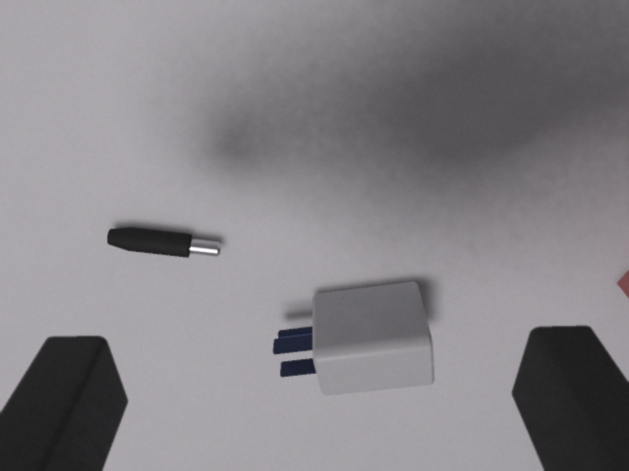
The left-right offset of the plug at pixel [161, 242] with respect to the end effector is 5.3 cm left.
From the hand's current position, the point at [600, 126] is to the right.
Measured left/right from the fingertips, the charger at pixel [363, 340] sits 1.6 cm right.
